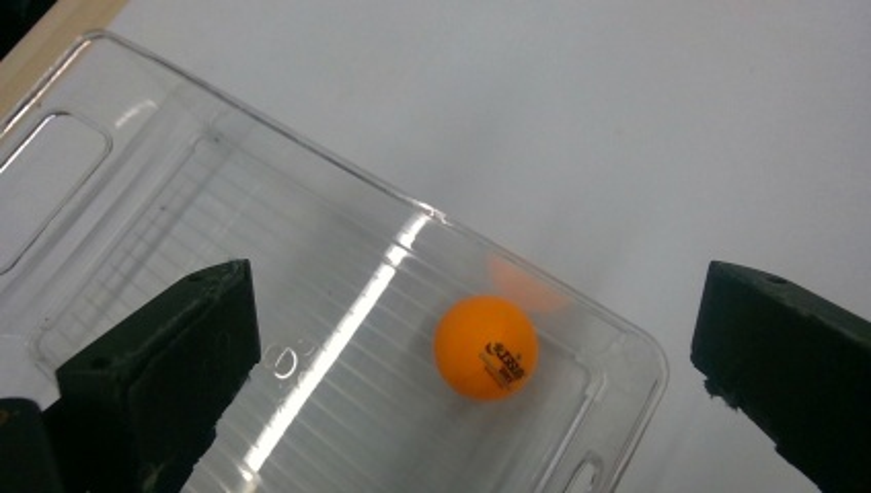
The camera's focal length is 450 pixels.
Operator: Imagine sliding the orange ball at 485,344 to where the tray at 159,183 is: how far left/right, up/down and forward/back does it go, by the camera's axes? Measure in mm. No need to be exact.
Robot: 180 mm to the left, 73 mm up and 95 mm forward
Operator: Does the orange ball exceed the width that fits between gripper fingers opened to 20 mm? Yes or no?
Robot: yes
